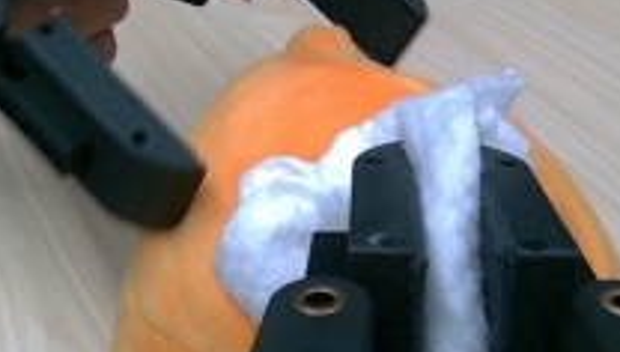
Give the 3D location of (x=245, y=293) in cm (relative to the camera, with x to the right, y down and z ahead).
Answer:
(-0.9, 1.7, 9.4)

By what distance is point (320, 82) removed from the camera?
0.129m

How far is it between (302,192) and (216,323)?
0.90 inches

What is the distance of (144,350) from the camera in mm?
103

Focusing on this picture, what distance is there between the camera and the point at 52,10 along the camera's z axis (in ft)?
0.591

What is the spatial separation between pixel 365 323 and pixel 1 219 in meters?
0.247

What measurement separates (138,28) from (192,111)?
89 mm

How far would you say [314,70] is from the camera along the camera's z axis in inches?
5.25

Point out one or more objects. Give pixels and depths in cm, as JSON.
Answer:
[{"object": "white wipe", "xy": [439, 162], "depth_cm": 9.4}]

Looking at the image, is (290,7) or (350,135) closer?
(350,135)

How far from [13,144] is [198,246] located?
0.236 metres

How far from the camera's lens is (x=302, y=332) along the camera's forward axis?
0.064m

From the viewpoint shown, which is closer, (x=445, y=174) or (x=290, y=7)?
(x=445, y=174)

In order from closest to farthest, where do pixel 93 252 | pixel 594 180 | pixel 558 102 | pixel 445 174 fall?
1. pixel 445 174
2. pixel 93 252
3. pixel 594 180
4. pixel 558 102

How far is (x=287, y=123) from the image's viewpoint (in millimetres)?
120

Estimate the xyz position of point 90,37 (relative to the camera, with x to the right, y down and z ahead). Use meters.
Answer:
(-0.065, -0.041, 0.198)

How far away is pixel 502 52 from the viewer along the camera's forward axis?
361mm

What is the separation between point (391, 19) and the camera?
172 mm
